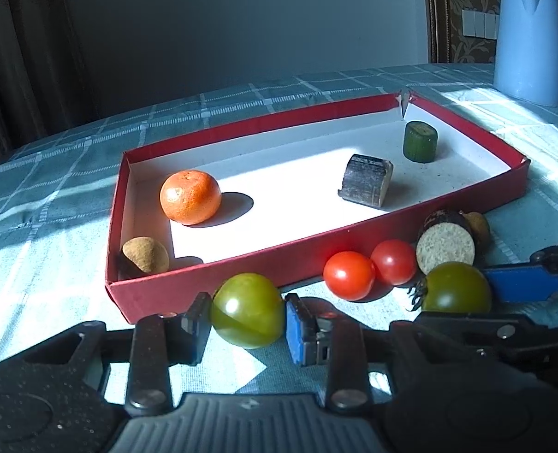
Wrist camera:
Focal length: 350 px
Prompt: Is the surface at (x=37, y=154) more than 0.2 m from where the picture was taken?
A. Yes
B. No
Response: A.

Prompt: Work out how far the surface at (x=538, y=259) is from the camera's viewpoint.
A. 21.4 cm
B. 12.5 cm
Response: B.

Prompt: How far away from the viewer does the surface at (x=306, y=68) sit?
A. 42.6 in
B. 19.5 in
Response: A.

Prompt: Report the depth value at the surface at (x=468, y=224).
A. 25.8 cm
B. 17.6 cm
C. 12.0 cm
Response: B.

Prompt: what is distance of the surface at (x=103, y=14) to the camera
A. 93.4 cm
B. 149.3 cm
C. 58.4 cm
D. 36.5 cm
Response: A.

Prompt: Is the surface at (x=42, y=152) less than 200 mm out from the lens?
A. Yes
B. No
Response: B.

